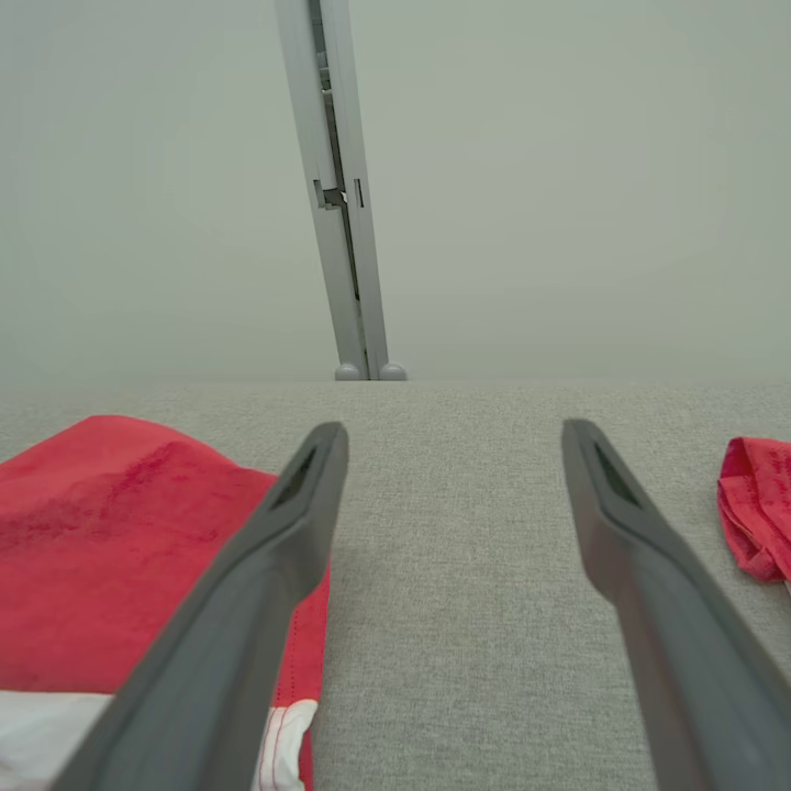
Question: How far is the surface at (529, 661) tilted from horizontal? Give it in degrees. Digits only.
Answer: 0

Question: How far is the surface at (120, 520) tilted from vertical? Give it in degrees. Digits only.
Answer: 36

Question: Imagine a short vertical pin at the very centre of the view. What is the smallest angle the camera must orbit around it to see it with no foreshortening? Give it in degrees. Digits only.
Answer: 29

